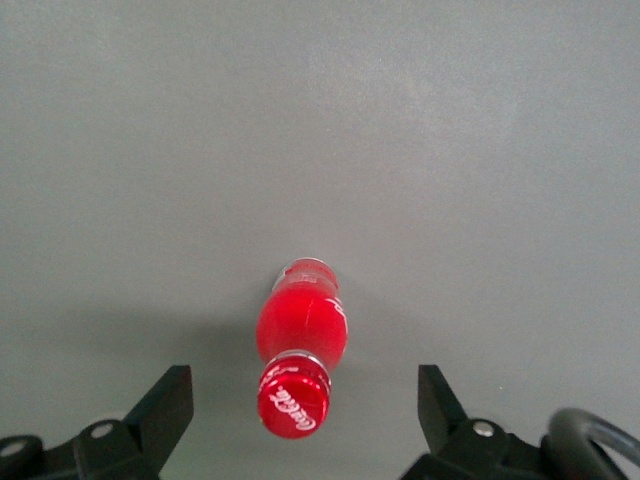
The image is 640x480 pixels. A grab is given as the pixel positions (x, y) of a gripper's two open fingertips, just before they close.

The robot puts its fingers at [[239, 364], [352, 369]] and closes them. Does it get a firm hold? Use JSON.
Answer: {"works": true}

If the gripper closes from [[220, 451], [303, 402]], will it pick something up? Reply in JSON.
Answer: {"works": false, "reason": "finger_hits_object"}

